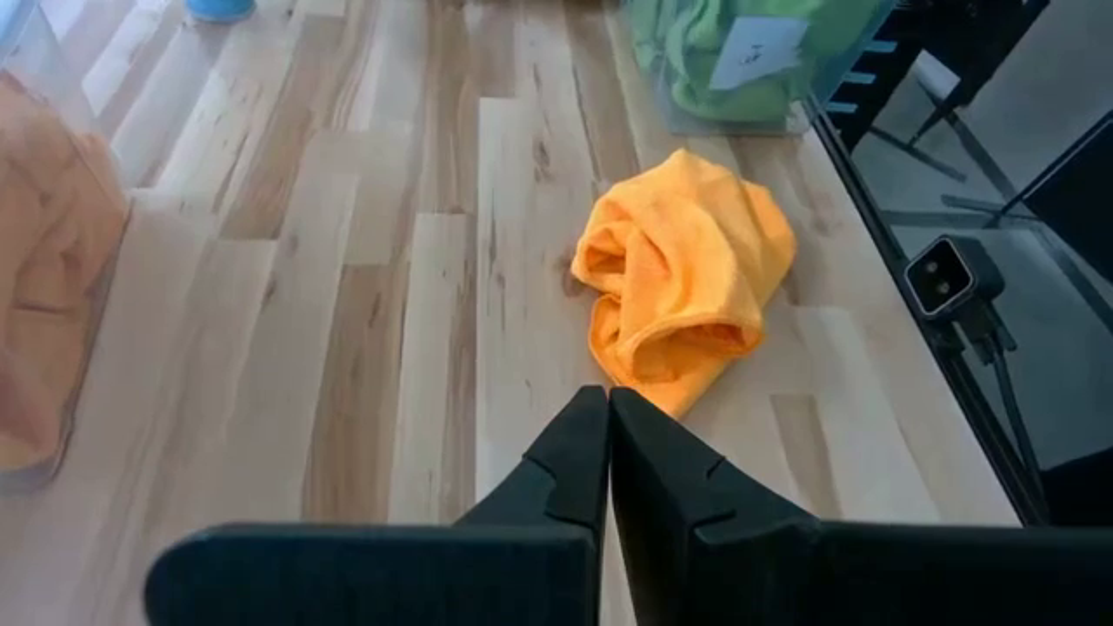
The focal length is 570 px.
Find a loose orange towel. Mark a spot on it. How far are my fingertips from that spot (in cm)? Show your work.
Where the fingertips would meet: pixel (612, 416), depth ≈ 11.0 cm
Loose orange towel: pixel (686, 286), depth ≈ 35.5 cm
Ahead = object depth − fingertip depth = 35.5 − 11.0 = 24.5 cm
Right of the fingertips ≈ 6.9 cm
Down from the fingertips ≈ -3.9 cm
Straight-line distance = √(ahead² + right² + down²) = √(24.5² + 6.9² + (-3.9)²) = 25.8 cm
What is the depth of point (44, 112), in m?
0.277
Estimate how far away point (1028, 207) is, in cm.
195.5
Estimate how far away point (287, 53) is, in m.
0.494
